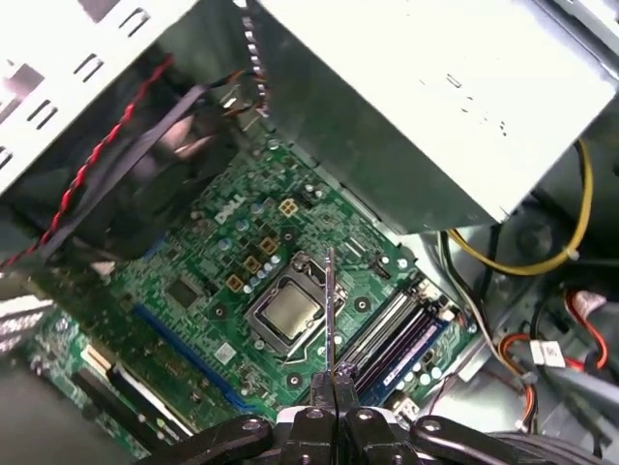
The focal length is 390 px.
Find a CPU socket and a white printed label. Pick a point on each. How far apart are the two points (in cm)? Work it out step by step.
CPU socket: at (286, 314), depth ~ 27.9 cm
White printed label: at (546, 354), depth ~ 21.7 cm
Gap across the image ~ 15.3 cm
Depth gap = 27.9 - 21.7 = 6.2 cm
Distance = sqrt(gap across the image**2 + depth gap**2) = sqrt(15.3**2 + 6.2**2) = 16.5 cm
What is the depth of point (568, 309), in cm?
24.1
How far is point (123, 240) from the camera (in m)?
0.204
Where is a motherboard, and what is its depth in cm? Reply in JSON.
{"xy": [211, 322], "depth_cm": 28.3}
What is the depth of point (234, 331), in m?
0.284
